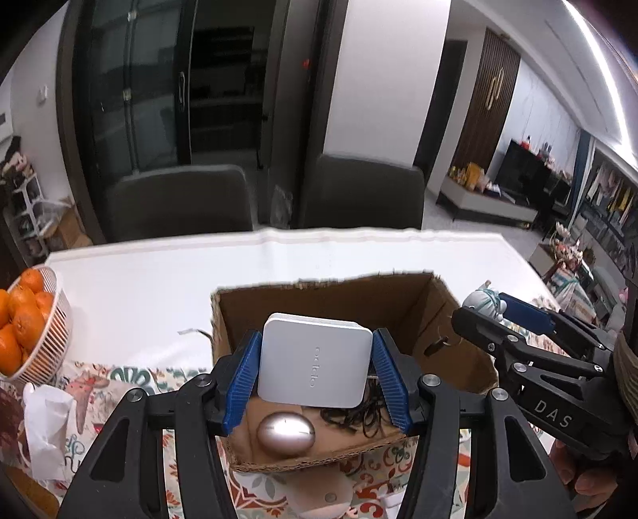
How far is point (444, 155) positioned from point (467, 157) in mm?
287

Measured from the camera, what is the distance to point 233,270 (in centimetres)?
42.3

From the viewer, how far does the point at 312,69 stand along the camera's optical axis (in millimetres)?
973

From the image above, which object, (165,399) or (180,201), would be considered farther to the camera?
(180,201)

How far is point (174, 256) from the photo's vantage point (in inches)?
16.82

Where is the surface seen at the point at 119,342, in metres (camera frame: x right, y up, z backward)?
(-0.307, -0.110, -0.279)

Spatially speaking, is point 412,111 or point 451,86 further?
point 451,86

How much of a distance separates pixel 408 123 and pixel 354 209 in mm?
911

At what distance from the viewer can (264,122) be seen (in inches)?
48.46

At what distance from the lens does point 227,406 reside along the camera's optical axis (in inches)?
2.62

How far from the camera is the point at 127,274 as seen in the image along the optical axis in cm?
37.3

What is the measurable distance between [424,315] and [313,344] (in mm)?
212

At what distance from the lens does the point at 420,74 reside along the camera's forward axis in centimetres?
92.9

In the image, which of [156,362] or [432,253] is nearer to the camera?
[156,362]

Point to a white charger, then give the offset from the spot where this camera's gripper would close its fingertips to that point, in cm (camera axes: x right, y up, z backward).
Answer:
[314,359], offset (-0.1, -0.6, 2.3)

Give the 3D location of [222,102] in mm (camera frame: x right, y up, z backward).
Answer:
(-1103, 1978, -2226)

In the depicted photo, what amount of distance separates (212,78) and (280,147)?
2027mm

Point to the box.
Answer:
(458, 347)

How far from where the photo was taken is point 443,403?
0.061 m
